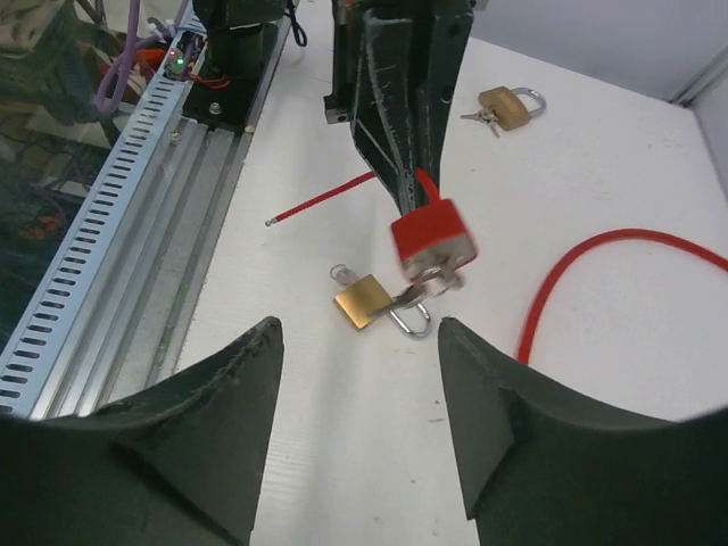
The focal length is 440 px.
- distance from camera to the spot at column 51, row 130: 89.3 cm
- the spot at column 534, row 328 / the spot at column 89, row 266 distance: 43.4 cm
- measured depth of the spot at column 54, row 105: 86.4 cm
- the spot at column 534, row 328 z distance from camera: 46.4 cm
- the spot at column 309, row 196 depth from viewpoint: 48.1 cm
